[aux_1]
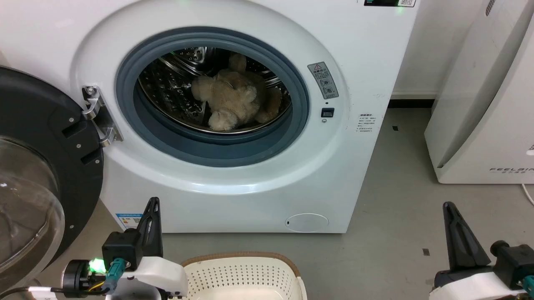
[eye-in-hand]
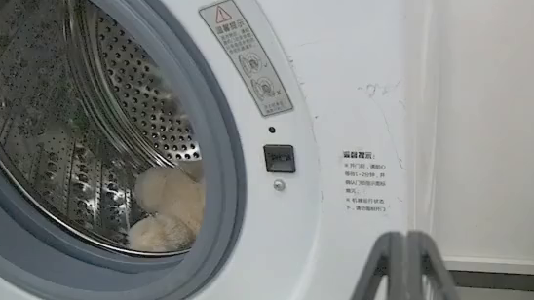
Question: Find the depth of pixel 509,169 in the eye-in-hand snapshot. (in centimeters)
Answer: Around 79.8 cm.

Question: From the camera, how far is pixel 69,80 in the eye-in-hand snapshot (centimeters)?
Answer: 70.2 cm from the camera.

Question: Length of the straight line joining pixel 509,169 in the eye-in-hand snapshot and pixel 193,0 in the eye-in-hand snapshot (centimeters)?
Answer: Close to 65.7 cm.

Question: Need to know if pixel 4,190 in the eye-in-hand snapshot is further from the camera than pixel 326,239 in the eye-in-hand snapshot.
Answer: yep

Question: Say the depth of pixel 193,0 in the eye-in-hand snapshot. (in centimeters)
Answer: I'd estimate 36.2 cm.

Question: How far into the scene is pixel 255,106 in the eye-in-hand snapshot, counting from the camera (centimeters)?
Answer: Maybe 37.3 cm.

